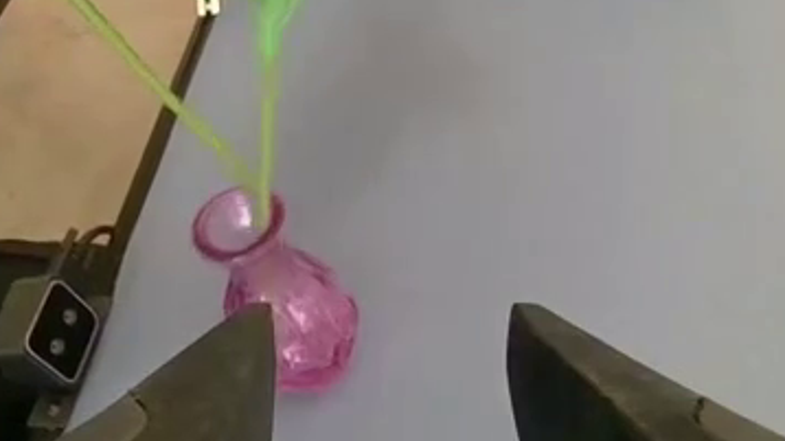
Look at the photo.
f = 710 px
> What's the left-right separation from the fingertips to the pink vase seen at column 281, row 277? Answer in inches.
1.2 inches to the left
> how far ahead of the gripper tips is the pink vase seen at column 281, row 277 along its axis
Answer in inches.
approx. 6.8 inches
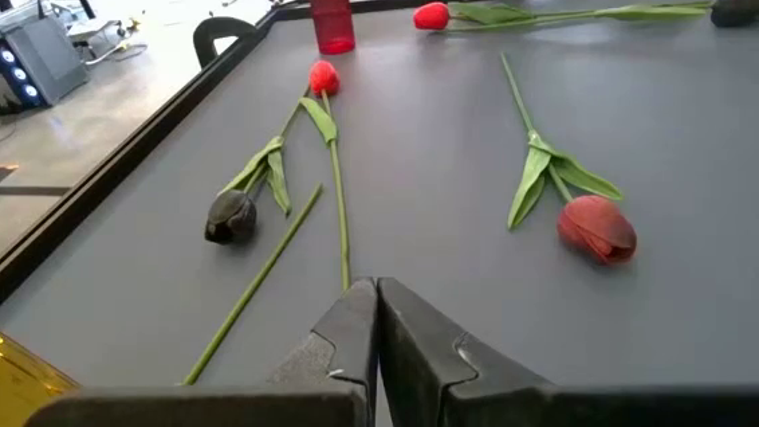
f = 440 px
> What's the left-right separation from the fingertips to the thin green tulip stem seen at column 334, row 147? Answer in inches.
0.4 inches to the left
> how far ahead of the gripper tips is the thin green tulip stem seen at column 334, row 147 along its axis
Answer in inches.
approx. 12.0 inches
